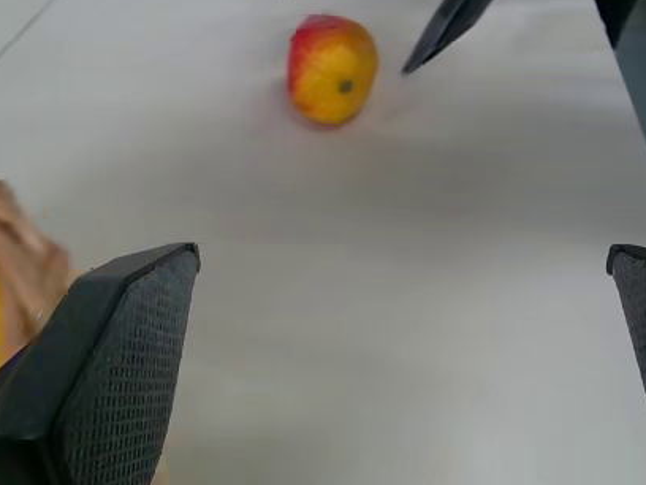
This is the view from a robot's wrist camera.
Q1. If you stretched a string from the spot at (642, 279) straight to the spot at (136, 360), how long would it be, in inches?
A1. 2.8 in.

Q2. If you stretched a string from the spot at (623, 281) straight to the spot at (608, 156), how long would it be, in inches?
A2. 9.0 in.

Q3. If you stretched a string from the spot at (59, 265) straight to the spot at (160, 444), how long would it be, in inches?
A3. 3.0 in.

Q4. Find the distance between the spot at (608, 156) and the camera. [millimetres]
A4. 299 mm.

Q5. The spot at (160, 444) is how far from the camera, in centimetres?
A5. 8.7 cm.

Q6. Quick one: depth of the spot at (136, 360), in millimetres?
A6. 78 mm.

